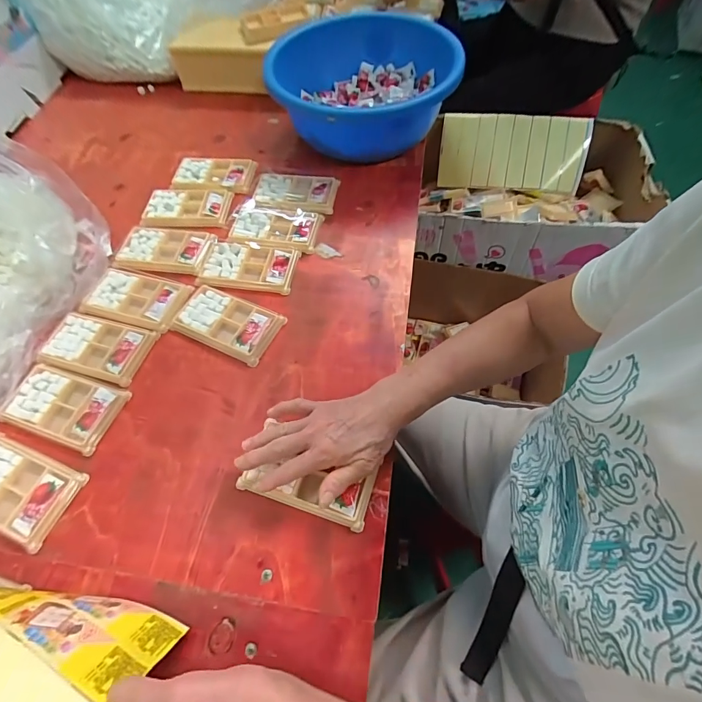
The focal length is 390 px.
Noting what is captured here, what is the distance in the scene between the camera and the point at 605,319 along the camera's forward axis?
322mm

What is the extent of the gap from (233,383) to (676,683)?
0.434 meters

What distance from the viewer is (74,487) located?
423 mm

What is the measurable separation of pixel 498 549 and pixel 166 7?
45.37 inches

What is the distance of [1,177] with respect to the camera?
0.503m

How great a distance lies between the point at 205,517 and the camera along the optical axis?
0.406 m

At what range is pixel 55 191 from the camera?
1.882ft

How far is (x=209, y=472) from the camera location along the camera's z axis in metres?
0.430

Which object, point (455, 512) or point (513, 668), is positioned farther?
point (455, 512)

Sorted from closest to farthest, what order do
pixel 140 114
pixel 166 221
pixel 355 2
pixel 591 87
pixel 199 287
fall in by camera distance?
1. pixel 199 287
2. pixel 166 221
3. pixel 140 114
4. pixel 355 2
5. pixel 591 87

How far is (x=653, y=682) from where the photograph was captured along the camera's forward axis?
0.635 feet

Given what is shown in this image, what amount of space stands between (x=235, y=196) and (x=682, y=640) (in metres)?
0.703

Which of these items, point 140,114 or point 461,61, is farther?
point 140,114

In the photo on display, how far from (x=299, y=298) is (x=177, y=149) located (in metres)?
0.421

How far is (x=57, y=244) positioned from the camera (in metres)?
0.528

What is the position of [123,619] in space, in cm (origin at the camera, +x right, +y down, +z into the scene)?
(-19.5, 23.1, 33.9)

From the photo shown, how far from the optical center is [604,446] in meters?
0.268

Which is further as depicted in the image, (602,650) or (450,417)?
(450,417)

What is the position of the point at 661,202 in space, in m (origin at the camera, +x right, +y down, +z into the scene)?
(0.626, -0.300, 0.795)

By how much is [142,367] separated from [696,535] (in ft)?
1.771

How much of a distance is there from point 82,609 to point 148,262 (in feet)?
1.417

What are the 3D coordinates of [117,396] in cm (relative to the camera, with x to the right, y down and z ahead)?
(-28.0, 5.4, 47.1)

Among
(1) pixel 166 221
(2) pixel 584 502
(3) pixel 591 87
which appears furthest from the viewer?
(3) pixel 591 87
